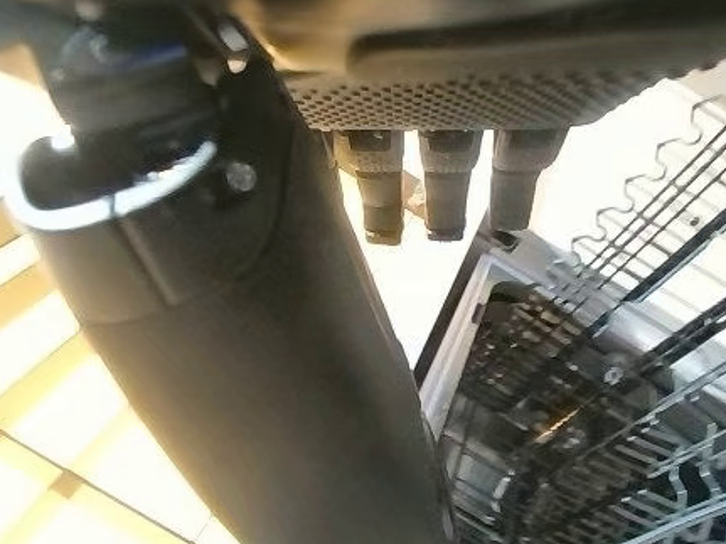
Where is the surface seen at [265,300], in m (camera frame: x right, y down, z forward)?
(-0.011, 0.003, 0.059)

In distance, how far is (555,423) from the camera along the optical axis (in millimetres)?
500

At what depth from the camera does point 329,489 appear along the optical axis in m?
0.07

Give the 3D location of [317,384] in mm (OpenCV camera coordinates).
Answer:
(-6, 15, 65)

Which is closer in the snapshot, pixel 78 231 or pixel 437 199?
pixel 78 231

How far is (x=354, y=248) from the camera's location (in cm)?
7.0

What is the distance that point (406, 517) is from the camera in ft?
0.27

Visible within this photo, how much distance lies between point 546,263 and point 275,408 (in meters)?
0.59

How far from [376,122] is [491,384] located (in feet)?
1.52

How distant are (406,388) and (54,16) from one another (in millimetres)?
61

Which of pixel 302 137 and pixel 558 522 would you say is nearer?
pixel 302 137

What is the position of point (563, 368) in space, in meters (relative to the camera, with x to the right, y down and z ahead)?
(0.209, 0.100, 0.511)

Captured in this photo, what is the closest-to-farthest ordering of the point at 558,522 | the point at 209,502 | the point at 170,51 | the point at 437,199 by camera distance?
the point at 170,51 → the point at 209,502 → the point at 437,199 → the point at 558,522

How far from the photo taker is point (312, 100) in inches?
2.91

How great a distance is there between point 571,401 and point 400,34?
534mm

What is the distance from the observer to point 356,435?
7.0cm

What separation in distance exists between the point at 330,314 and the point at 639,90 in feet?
0.16

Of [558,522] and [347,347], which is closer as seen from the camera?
[347,347]

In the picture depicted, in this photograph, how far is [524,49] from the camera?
2.13 inches

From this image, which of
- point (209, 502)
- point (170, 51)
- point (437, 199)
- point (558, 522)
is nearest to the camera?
point (170, 51)

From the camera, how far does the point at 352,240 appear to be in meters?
0.07

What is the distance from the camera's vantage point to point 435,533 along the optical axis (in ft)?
0.29

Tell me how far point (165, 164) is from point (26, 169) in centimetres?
1.6
